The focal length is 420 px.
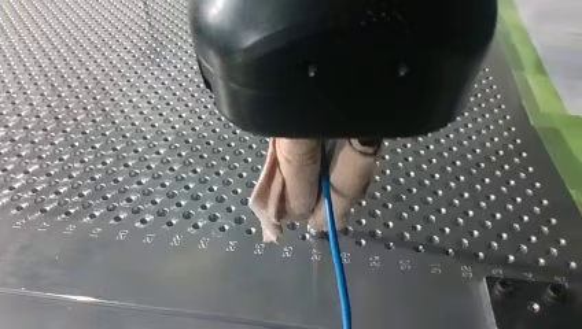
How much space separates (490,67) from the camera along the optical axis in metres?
0.492

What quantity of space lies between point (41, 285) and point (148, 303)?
0.240ft

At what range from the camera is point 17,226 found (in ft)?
1.004

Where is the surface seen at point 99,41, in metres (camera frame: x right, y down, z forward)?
(-0.257, -0.178, 0.549)

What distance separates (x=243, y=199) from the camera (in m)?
0.329

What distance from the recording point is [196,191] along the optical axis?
33.4 cm

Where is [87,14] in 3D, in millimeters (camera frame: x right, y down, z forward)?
(-310, -243, 621)

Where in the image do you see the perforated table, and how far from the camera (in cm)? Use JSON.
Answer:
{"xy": [103, 137], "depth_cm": 38.9}

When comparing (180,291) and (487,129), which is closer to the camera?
(180,291)

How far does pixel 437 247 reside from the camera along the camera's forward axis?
0.291 metres

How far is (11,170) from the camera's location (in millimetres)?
353

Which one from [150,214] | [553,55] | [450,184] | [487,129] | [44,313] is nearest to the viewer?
[44,313]

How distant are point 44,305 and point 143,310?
0.203ft

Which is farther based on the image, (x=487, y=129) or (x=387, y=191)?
(x=487, y=129)

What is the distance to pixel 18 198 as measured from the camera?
0.331m

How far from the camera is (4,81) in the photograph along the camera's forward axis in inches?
18.48

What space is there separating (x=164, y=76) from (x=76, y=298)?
0.291m

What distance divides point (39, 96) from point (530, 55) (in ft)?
1.874

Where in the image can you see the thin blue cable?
(338,270)
